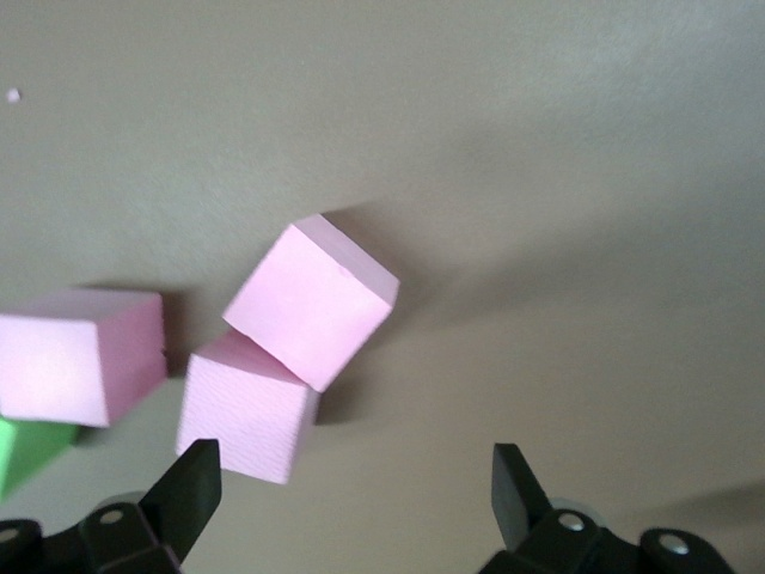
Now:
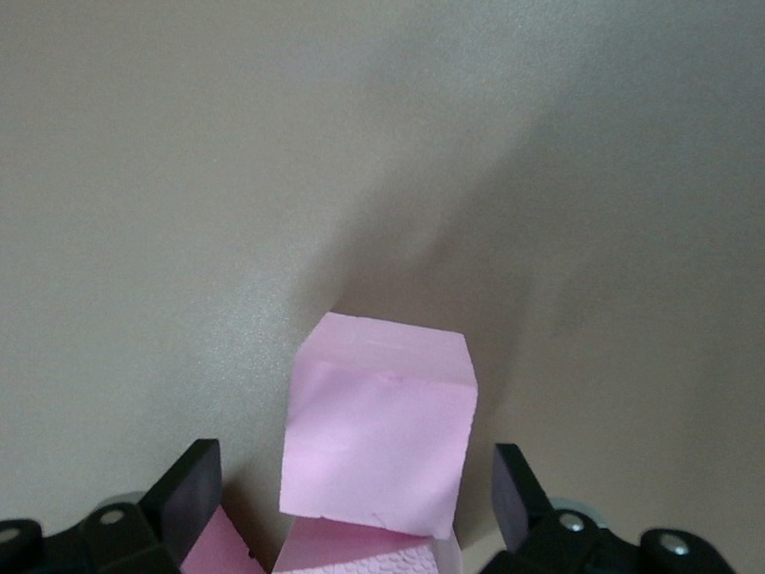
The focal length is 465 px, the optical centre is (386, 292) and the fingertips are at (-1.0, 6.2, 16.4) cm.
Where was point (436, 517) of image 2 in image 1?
[320, 374]
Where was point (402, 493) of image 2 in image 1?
[307, 348]
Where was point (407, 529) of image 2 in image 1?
[297, 371]
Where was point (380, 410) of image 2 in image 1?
[324, 288]
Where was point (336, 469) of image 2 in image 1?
[275, 310]
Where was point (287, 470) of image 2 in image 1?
[244, 293]
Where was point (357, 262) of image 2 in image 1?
[357, 193]
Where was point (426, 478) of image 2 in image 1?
[326, 347]
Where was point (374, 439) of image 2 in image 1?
[309, 304]
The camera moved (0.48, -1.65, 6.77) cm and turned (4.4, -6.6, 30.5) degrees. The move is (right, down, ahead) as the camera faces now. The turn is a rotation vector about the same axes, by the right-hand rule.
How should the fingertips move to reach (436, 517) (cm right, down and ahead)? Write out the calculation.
Match in image 1: (320, 374)
Lens distortion: small
Corrected for the turn = (320, 374) rotated by (-4.4, 6.6, -30.5) degrees = (432, 418)
Disparity in y = 418 − 517 = -99 px
Pixels from centre = 418 − 292 = 126 px
Depth = (focal length × move down − pixels from centre × move ahead) ÷ disparity = (465 × (-1.65) − 126 × 6.77) ÷ (-99) = (-767.25 − 853.02) ÷ (-99) = -1620.27 ÷ (-99) = 16.4 cm
Right of the camera = (x − centre x) × depth ÷ focal length = (436 − 386) × 16.4 ÷ 465 = 1.8 cm
Down from the camera = (y − centre y) × depth ÷ focal length = (517 − 292) × 16.4 ÷ 465 = 7.9 cm
From the fingertips = (right, down, depth) − fingertips = (1.8, 7.9, 16.4) − (-1.0, 6.2, 16.4) = (2.8, 1.7, 0.0) cm
Between the fingers? no
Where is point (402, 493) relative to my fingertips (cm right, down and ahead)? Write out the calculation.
Match in image 1: (307, 348)
Lens distortion: small
Corrected for the turn = (307, 348) rotated by (-4.4, 6.6, -30.5) degrees = (407, 401)
Disparity in y = 401 − 493 = -92 px
Pixels from centre = 401 − 292 = 109 px
Depth = (focal length × move down − pixels from centre × move ahead) ÷ disparity = (465 × (-1.65) − 109 × 6.77) ÷ (-92) = (-767.25 − 737.93) ÷ (-92) = -1505.18 ÷ (-92) = 16.4 cm
Right of the camera = (x − centre x) × depth ÷ focal length = (402 − 386) × 16.4 ÷ 465 = 0.6 cm
Down from the camera = (y − centre y) × depth ÷ focal length = (493 − 292) × 16.4 ÷ 465 = 7.1 cm
From the fingertips = (right, down, depth) − fingertips = (0.6, 7.1, 16.4) − (-1.0, 6.2, 16.4) = (1.6, 0.9, 0.0) cm
Between the fingers? yes
